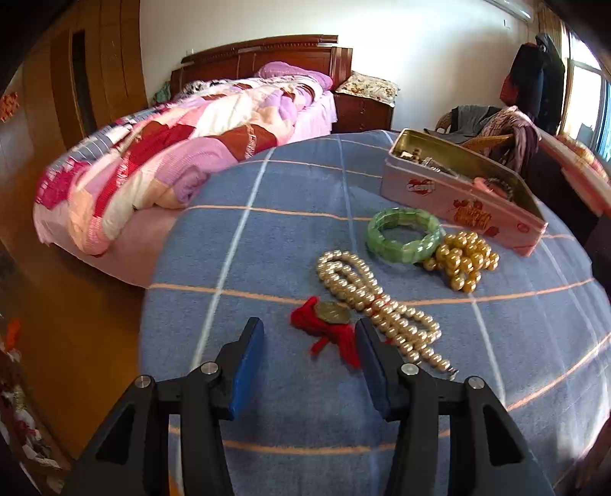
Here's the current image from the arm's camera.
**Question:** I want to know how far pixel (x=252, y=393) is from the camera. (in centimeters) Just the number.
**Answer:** 10.0

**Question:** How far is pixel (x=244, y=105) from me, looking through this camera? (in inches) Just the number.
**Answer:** 27.0

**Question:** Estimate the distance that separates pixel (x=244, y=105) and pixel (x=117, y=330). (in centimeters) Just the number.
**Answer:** 105.5

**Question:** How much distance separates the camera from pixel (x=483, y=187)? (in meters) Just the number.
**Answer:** 0.230

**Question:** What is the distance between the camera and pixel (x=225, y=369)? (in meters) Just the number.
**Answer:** 0.073

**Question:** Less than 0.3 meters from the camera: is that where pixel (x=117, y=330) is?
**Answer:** no

